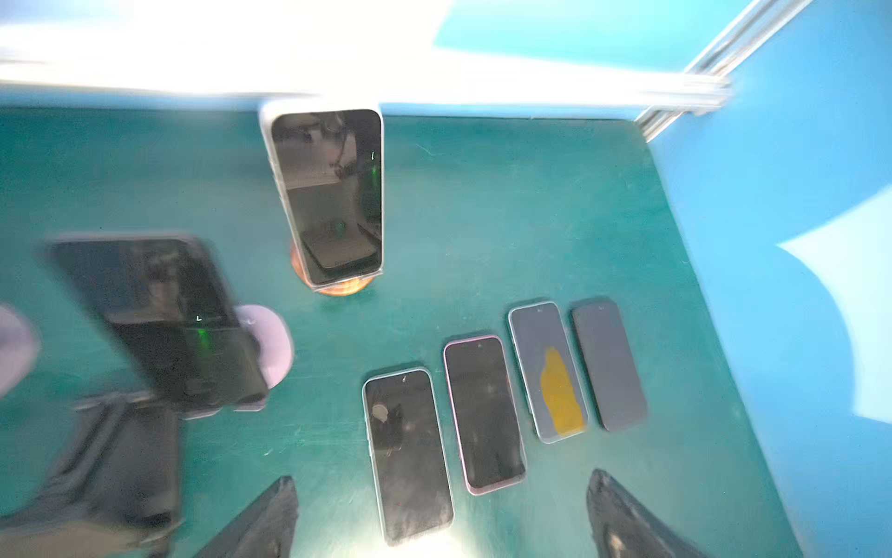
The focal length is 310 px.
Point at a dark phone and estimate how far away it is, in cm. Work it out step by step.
Pixel: (490, 444)
Edges: (455, 420), (515, 409)
Size in pixels = √((515 − 455)² + (420 − 409)²) = 61 px
Actual size ≈ 7.1 cm
Distance = focal length × actual size / size in pixels = 310 × 7.1 / 61 = 36.1 cm
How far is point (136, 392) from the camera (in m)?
0.28
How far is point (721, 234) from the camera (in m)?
0.46
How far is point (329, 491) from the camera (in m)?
0.30
